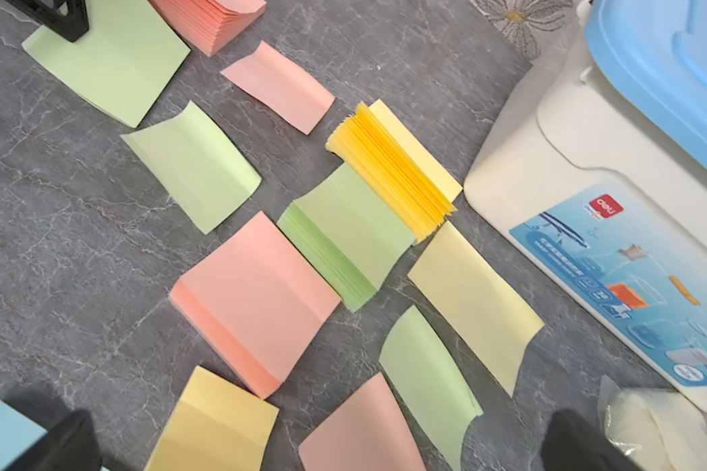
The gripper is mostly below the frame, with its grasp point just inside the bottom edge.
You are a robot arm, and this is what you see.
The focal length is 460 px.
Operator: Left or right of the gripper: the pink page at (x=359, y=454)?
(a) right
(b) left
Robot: a
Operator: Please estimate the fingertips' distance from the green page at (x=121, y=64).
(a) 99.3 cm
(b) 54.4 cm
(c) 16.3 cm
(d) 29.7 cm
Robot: d
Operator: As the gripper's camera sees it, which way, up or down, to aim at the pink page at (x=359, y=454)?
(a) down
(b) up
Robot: a
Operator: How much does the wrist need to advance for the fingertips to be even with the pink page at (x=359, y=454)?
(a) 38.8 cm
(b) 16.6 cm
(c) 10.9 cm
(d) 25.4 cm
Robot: c
